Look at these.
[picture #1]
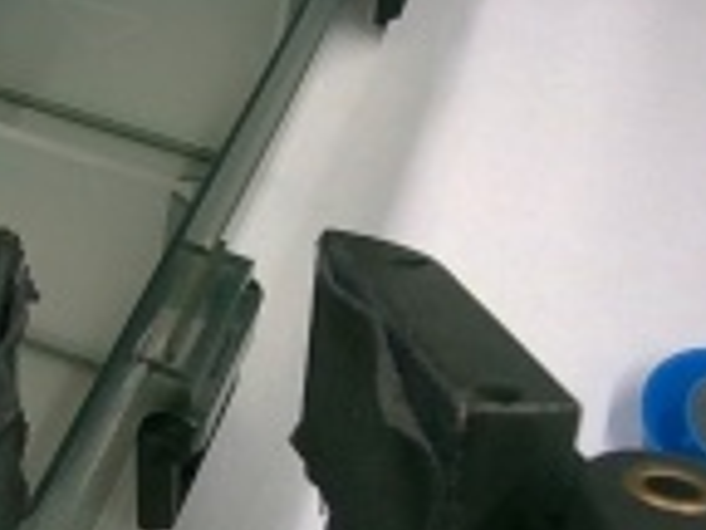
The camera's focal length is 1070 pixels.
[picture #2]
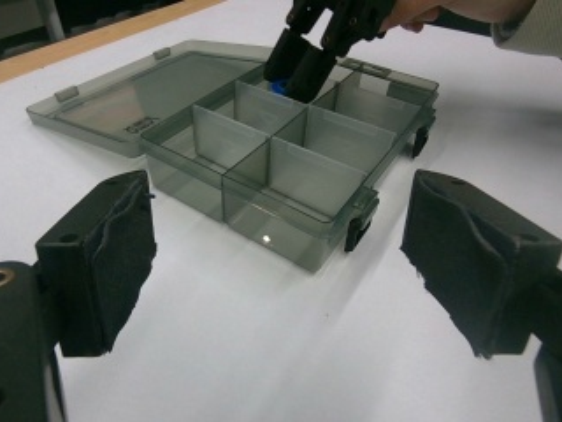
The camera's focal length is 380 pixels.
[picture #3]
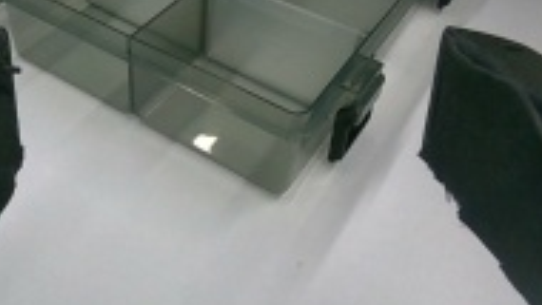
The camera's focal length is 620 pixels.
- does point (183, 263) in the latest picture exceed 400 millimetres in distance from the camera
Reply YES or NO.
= NO.
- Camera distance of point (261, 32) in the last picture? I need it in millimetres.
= 235
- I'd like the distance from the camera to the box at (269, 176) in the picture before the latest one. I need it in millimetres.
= 255
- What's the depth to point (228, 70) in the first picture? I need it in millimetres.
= 175
